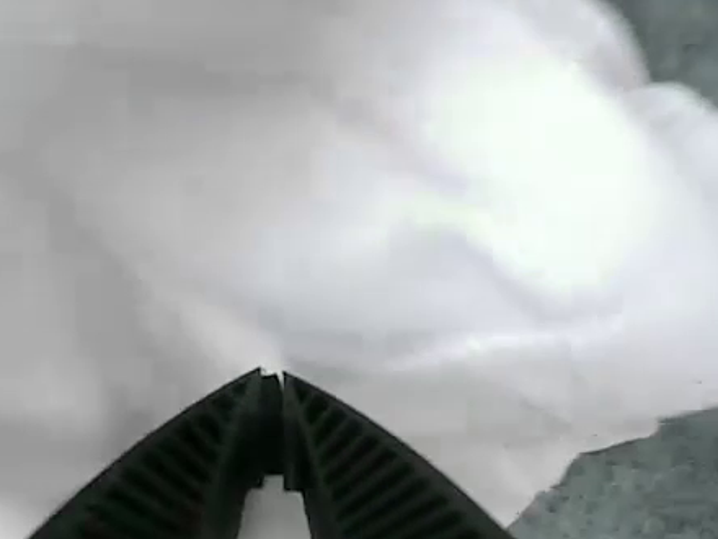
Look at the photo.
The point at (54, 51) lies at roughly 137 millimetres from the camera.
The point at (452, 360) lies at roughly 147 millimetres from the camera.
The point at (185, 90) lies at roughly 139 millimetres from the camera.
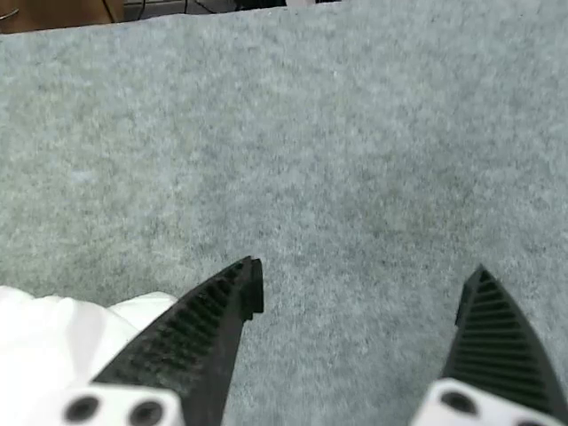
The point at (134, 96) lies at roughly 258 millimetres from the camera.
The point at (63, 201) lies at roughly 241 millimetres from the camera.
The point at (409, 334) lies at roughly 219 millimetres from the camera.
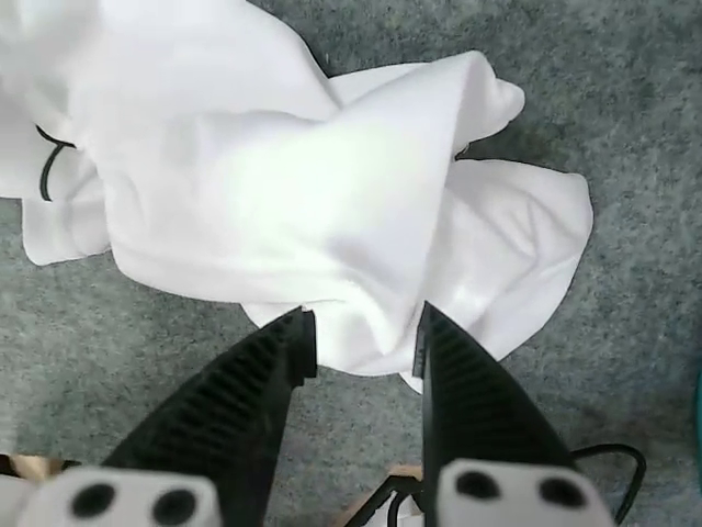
The point at (211, 380) lies at roughly 104 millimetres from the camera.
The point at (619, 58) lies at roughly 178 millimetres from the camera.
The point at (172, 478) lies at roughly 78 millimetres from the camera.
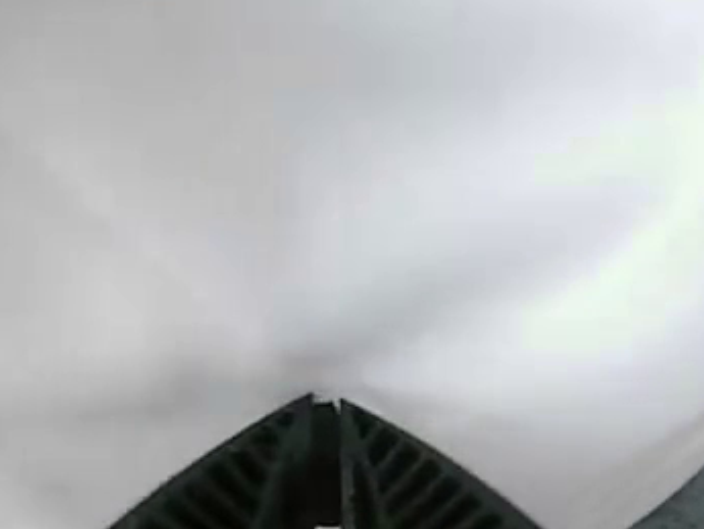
The point at (56, 446) lies at roughly 143 millimetres from the camera.
The point at (466, 121) lies at roughly 129 millimetres from the camera.
The point at (121, 264) lies at roughly 137 millimetres from the camera.
